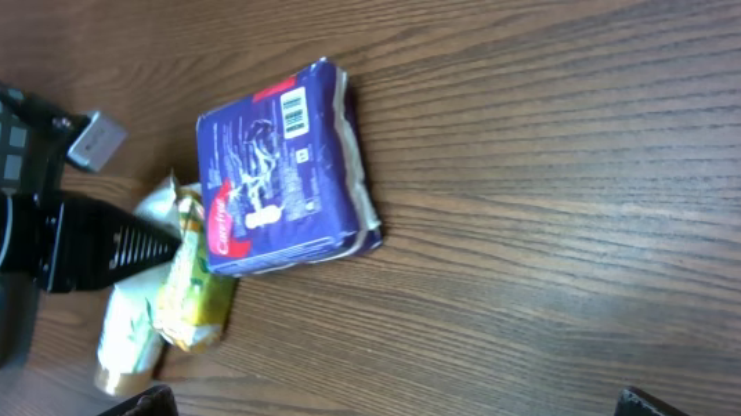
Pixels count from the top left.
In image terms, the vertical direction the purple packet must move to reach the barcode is up.
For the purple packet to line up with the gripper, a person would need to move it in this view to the right.
